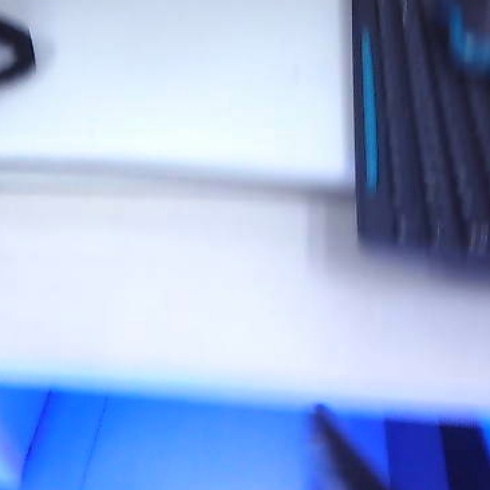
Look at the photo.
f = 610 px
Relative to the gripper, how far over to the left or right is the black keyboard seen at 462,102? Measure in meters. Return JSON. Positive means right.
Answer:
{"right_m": 0.199}
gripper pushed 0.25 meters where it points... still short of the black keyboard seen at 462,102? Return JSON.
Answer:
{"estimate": true}
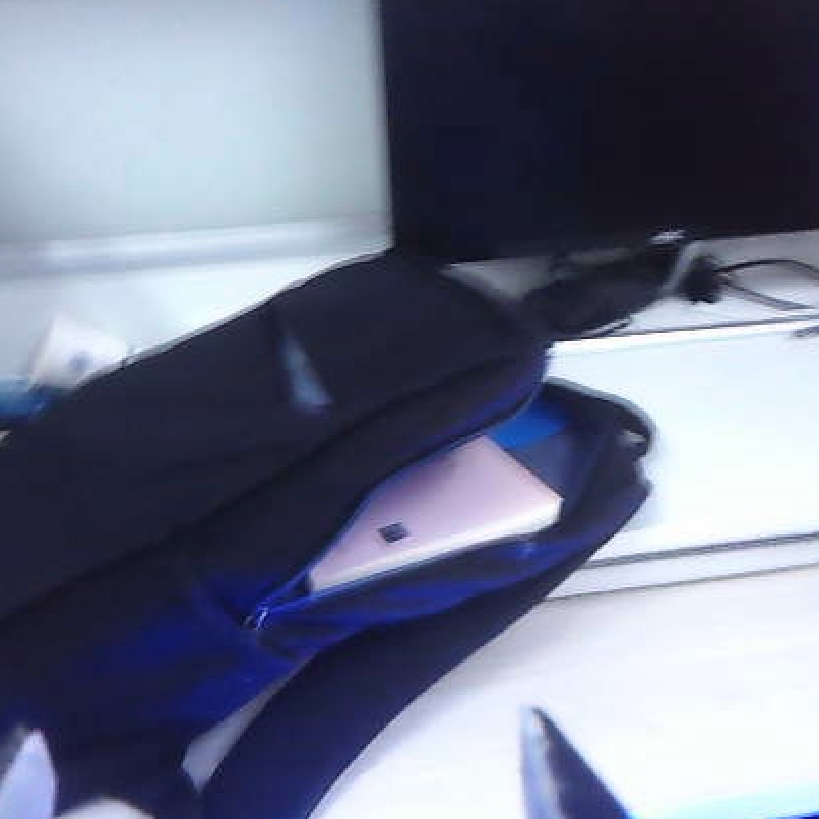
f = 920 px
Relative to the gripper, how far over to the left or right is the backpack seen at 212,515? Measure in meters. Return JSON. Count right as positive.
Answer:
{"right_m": -0.079}
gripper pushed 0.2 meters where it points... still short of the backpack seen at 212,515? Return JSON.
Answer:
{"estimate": true}
